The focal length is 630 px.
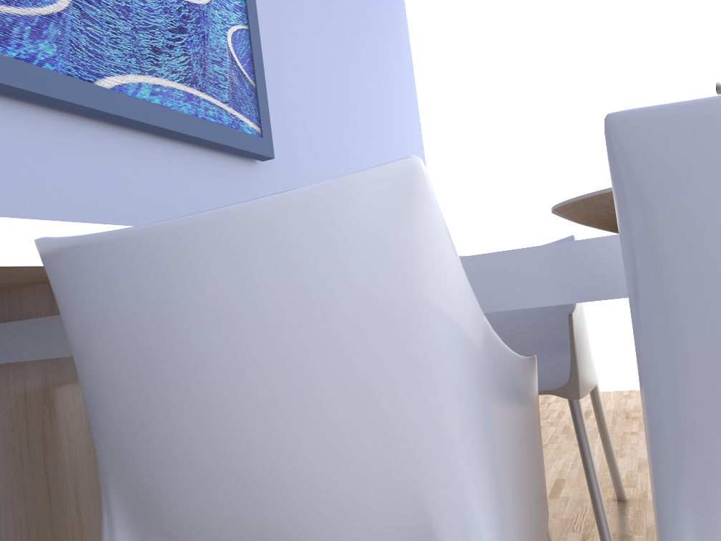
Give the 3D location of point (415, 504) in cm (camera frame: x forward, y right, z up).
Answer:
(53, 5, -19)

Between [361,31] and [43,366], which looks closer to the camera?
[43,366]

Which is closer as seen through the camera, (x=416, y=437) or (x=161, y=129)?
(x=416, y=437)

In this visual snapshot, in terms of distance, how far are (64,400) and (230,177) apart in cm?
109

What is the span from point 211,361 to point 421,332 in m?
0.18

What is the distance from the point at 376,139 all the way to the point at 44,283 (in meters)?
2.34

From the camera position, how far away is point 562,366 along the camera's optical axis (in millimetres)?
1775

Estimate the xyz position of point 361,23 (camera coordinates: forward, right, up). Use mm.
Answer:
(3263, 4, 1272)

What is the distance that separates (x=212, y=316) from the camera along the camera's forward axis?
1.72 ft

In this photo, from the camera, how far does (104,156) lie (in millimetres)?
1564

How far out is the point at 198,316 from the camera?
1.74ft

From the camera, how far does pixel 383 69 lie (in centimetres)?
347

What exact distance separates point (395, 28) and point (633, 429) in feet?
8.37

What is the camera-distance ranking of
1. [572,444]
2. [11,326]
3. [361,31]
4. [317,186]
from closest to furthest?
[317,186], [11,326], [572,444], [361,31]

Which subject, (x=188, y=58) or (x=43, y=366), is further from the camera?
(x=188, y=58)

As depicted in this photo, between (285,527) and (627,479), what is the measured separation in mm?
1808

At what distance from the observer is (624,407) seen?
3086 millimetres

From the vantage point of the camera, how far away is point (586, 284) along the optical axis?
0.67 meters

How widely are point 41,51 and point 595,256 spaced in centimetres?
124

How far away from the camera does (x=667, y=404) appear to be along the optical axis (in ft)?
1.50

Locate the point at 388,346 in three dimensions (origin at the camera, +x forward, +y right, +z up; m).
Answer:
(0.51, 0.02, -0.06)

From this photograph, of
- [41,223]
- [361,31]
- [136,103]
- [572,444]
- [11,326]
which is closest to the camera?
[41,223]

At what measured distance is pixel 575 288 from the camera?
679mm
